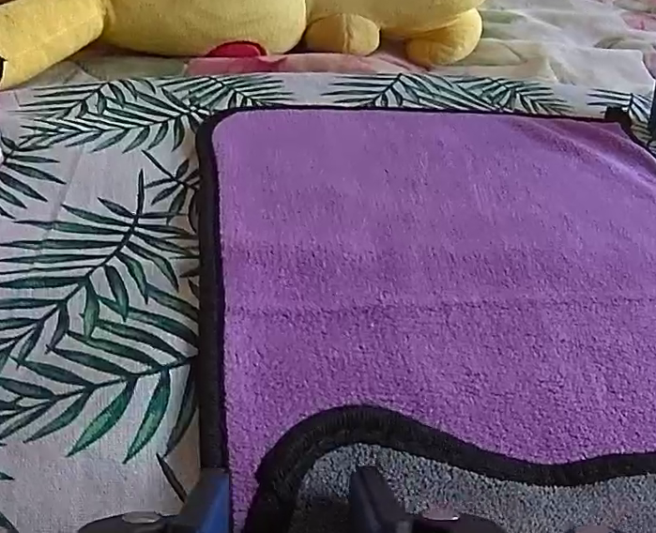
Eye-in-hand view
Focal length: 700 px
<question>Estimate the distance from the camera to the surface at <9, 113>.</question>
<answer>about 14.4 inches</answer>
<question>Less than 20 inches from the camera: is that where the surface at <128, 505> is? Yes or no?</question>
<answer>yes</answer>
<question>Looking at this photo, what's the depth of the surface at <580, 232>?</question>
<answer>about 12.0 inches</answer>
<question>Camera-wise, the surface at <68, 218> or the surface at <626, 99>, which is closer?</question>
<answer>the surface at <68, 218></answer>
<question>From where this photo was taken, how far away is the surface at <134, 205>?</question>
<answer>about 11.8 inches</answer>
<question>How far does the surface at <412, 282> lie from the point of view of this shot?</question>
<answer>about 10.3 inches</answer>
